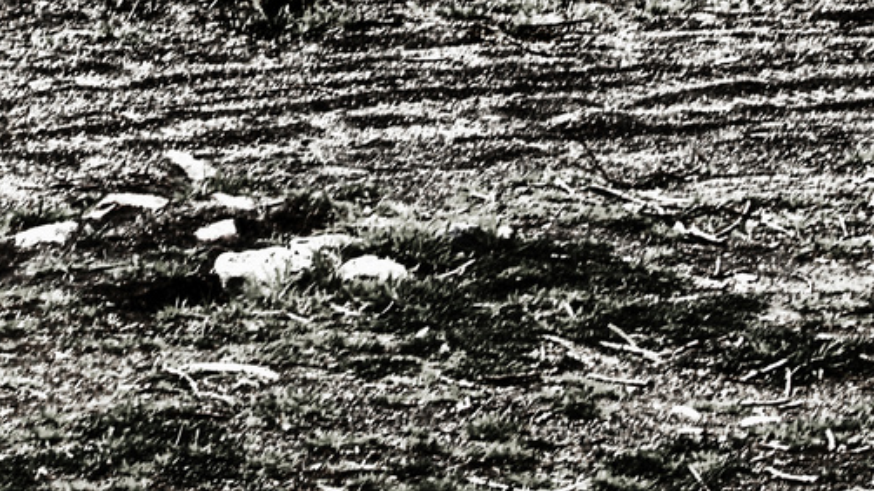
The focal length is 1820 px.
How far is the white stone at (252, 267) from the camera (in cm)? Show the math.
Opposite edges: (212, 272), (290, 264)
Real size ≈ 26.2 cm
Size in pixels = √((290 − 212)² + (272 − 264)²) = 78 px
Distance = focal length × real size ÷ size in pixels = 1820 × 26.2 ÷ 78 = 611.3 cm
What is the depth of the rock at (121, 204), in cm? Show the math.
Opposite edges: (86, 211), (167, 200)
Real size ≈ 30.9 cm
Size in pixels = √((167 − 86)² + (211 − 200)²) = 82 px
Distance = focal length × real size ÷ size in pixels = 1820 × 30.9 ÷ 82 = 685.8 cm
